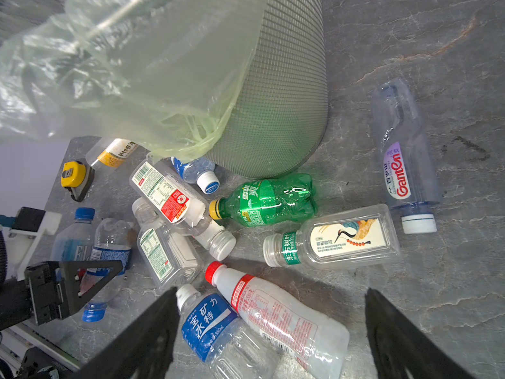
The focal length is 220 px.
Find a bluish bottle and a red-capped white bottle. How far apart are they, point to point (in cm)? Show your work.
Bluish bottle: pixel (410, 174), depth ≈ 24.5 cm
Red-capped white bottle: pixel (309, 335), depth ≈ 23.1 cm
Gap across the image ≈ 19.8 cm
Depth gap = 24.5 - 23.1 = 1.4 cm
Total distance = sqrt(gap across the image^2 + depth gap^2) = sqrt(19.8^2 + 1.4^2) = 19.8 cm
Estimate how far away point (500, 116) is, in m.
0.27
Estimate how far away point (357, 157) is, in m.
0.32
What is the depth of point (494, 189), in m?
0.26
